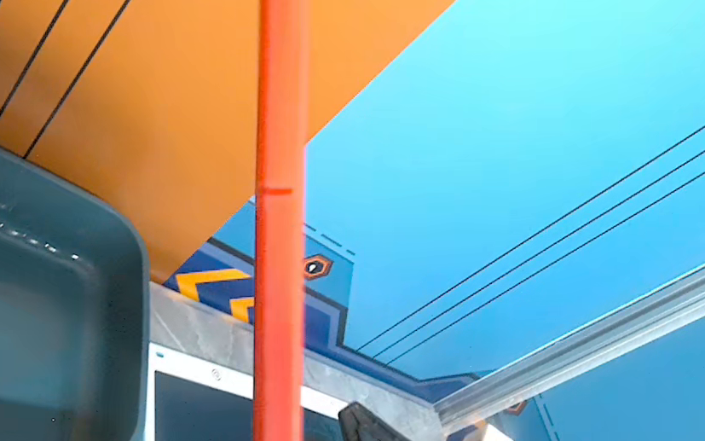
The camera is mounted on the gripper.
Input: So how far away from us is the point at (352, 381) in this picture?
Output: About 82.4 cm.
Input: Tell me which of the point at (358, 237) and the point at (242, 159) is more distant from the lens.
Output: The point at (358, 237).
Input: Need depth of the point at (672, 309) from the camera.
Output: About 86.5 cm.
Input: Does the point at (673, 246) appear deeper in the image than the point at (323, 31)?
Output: Yep.
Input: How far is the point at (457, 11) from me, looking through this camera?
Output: About 50.7 cm.
